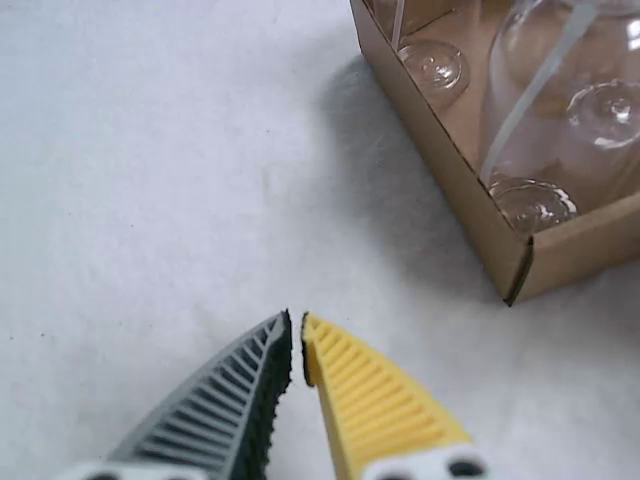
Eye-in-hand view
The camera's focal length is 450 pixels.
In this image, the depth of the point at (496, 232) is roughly 5.8 inches.
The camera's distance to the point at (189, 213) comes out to 8.6 inches.
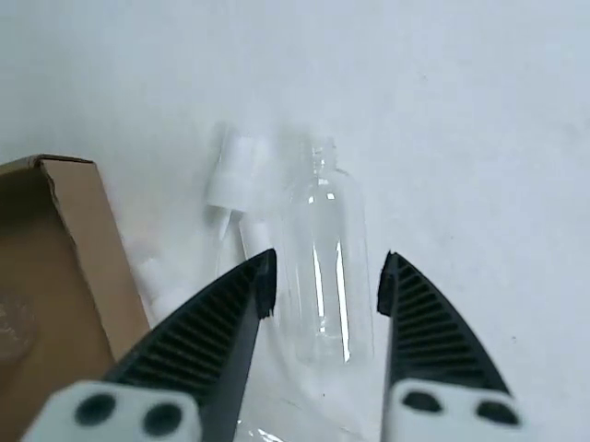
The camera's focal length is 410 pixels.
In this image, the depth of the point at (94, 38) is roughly 9.1 inches.
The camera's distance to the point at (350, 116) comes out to 9.1 inches.
